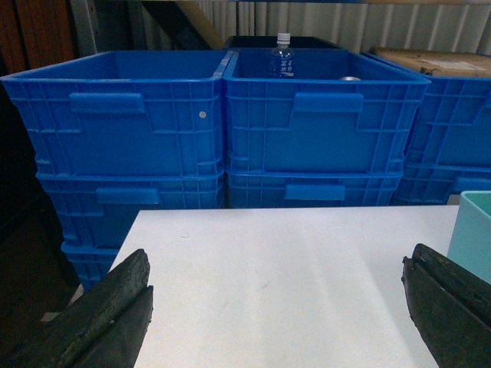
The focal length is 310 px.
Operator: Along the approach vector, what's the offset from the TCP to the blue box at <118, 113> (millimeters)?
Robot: 379 millimeters.
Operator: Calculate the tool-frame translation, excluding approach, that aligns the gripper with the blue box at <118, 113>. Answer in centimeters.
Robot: Left: 20.1 centimeters, down: 6.3 centimeters.
